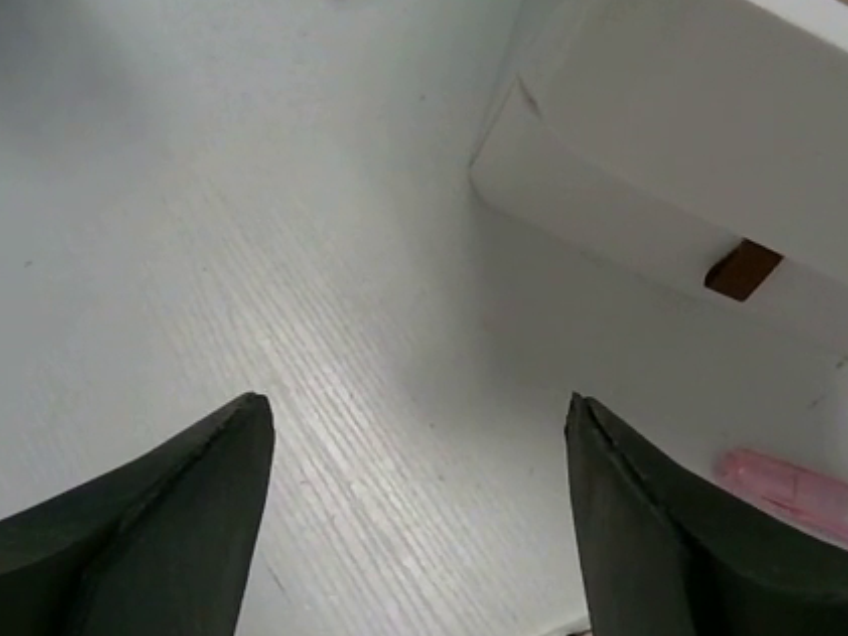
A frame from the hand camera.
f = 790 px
**Should the end effector go left or right so it's aligned with the pink highlighter at (816, 502)? Tell me briefly.**
Right, I think.

**How far forward until the jaws are level with the pink highlighter at (816, 502)? Tell me briefly.**
Looks like 94mm.

